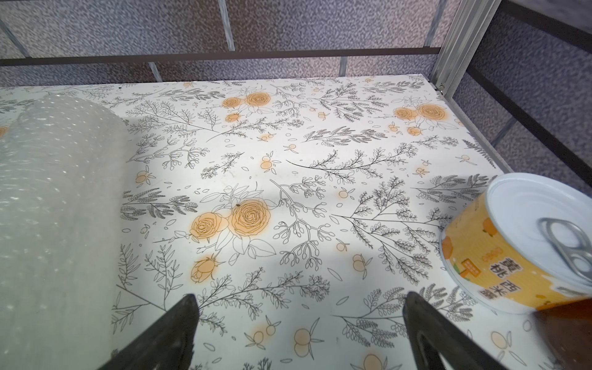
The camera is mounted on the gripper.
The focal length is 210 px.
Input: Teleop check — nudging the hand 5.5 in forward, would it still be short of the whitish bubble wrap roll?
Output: no
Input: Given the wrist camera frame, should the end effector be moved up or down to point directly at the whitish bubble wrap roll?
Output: up
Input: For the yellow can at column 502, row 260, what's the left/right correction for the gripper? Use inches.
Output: right: 5.0 in
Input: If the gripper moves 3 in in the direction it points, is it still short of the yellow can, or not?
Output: no
